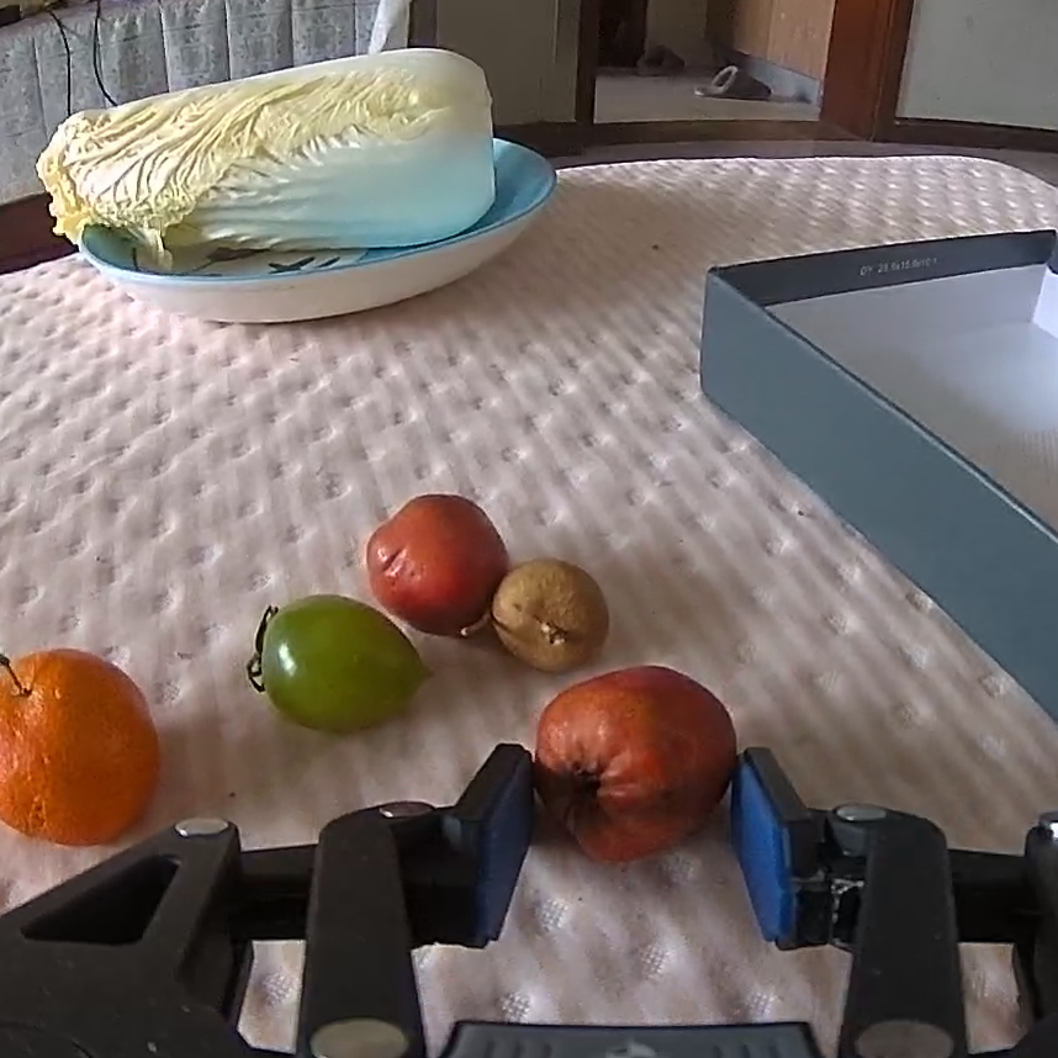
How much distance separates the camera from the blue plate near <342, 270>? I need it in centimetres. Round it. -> Maybe 28 centimetres.
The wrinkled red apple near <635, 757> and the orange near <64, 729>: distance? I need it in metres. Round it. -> Straight line: 0.10 metres.
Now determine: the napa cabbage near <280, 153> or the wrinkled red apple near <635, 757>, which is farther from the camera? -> The napa cabbage sits farther back.
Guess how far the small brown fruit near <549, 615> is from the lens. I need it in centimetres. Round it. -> The depth is 19 centimetres.
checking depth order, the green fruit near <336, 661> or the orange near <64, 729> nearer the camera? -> The orange is nearer.
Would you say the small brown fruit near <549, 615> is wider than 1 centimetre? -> Yep.
